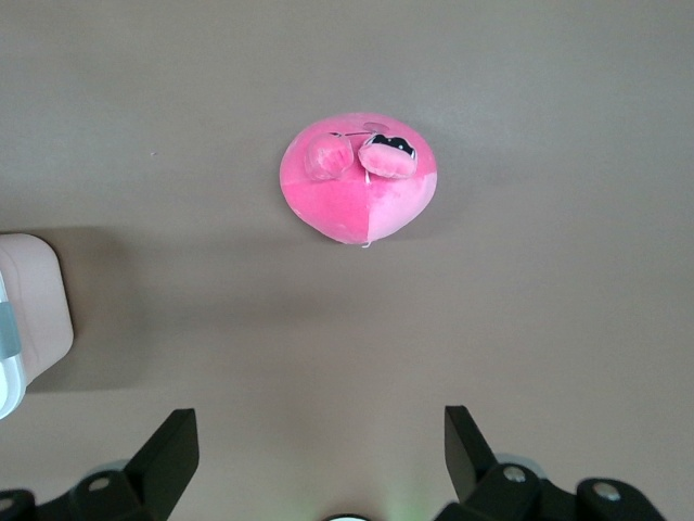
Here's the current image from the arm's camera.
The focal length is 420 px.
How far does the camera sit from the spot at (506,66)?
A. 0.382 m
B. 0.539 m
B. 0.539 m

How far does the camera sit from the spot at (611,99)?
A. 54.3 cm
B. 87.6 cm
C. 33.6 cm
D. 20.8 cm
A. 54.3 cm

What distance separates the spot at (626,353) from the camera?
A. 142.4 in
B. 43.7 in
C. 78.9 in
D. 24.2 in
D. 24.2 in

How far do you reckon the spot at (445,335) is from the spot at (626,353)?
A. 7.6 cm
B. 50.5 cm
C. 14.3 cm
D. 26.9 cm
D. 26.9 cm

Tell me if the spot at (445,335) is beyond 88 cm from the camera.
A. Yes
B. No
B. No

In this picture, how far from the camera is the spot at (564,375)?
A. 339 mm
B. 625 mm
B. 625 mm

